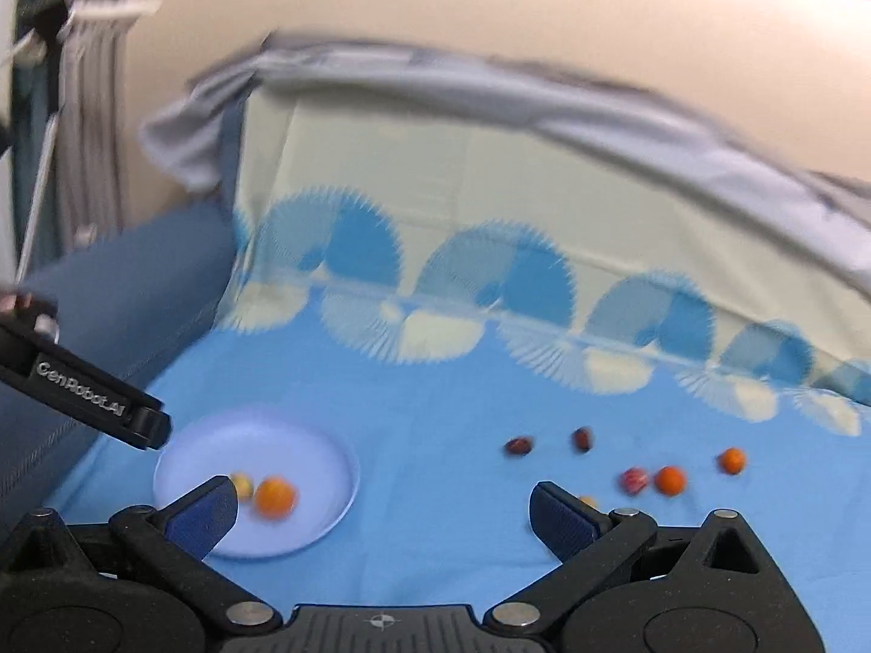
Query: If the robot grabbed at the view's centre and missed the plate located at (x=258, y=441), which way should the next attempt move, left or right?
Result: left
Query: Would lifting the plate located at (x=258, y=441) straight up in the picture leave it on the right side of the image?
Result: no
